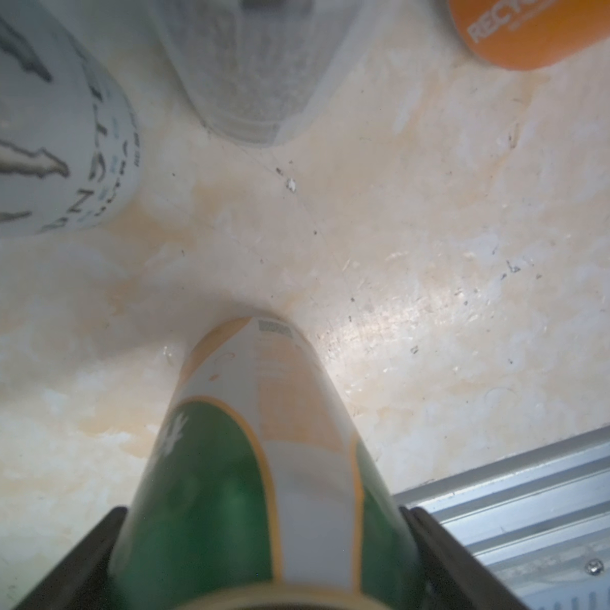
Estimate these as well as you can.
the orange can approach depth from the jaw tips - 2.6 inches.
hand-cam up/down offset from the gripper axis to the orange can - Up: 4.5 inches.
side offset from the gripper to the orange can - Right: 3.2 inches.
